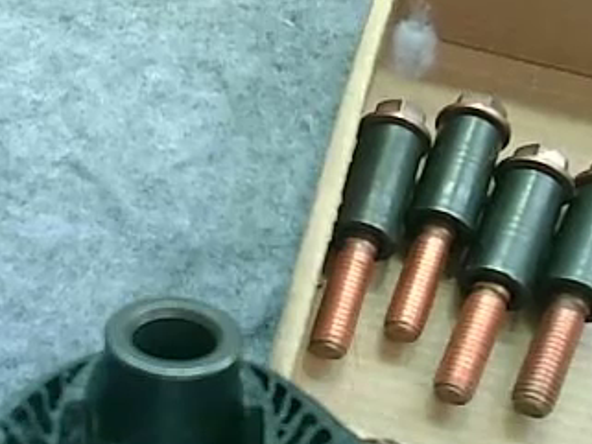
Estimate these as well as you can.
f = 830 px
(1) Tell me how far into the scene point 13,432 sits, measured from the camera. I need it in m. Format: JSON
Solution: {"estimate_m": 0.099}
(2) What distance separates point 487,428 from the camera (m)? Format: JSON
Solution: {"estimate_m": 0.202}
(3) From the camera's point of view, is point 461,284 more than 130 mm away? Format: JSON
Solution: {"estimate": true}
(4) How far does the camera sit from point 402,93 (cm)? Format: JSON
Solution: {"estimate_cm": 25.6}
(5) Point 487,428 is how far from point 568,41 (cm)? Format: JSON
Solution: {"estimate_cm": 12.3}
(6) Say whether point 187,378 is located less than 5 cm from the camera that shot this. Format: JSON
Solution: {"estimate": false}
